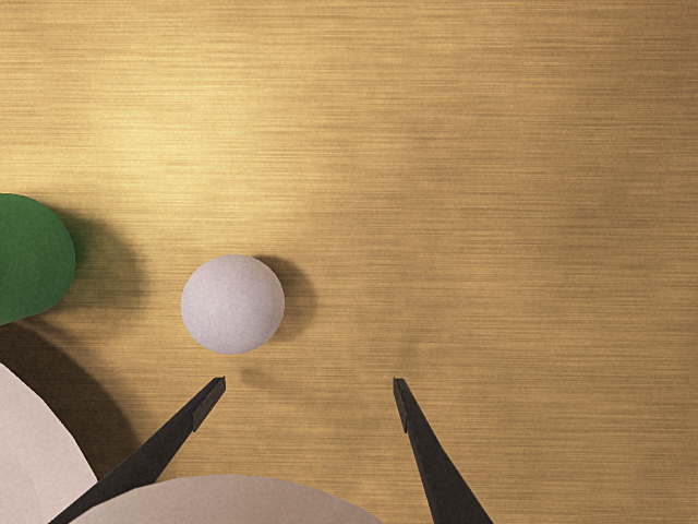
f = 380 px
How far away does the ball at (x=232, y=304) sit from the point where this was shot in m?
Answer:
0.13 metres, roughly.
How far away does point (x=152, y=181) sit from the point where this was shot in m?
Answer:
0.17 metres, roughly.
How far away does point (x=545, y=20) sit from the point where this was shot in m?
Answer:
0.16 metres, roughly.
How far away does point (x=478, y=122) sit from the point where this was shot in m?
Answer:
0.16 metres, roughly.
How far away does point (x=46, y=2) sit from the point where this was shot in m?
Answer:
0.16 metres, roughly.
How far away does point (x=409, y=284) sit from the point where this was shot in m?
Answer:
0.17 metres, roughly.
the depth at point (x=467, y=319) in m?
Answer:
Somewhere near 0.17 metres.
